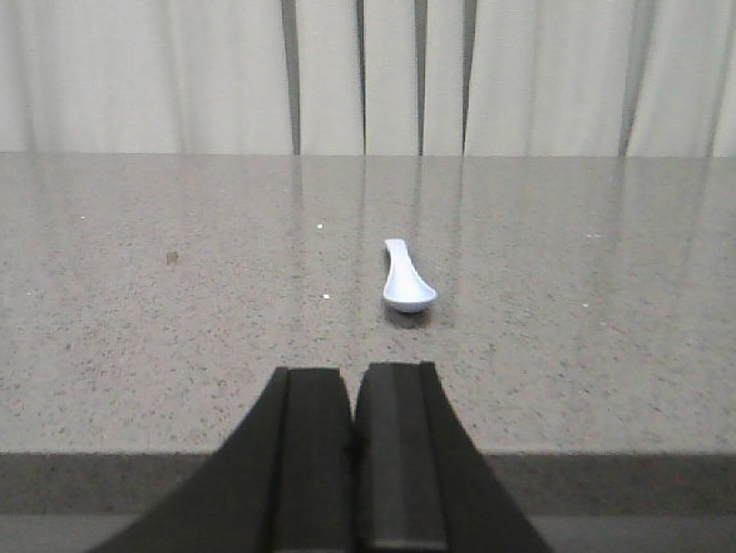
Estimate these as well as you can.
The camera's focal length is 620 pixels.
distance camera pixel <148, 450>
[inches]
Approx. 11.7 inches
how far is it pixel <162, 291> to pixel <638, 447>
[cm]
Approx. 32.8 centimetres
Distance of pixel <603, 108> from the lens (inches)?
Approx. 34.6 inches
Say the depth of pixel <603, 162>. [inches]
Approx. 34.0 inches
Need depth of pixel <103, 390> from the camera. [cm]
Approx. 34.2 centimetres
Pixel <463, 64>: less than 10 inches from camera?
No
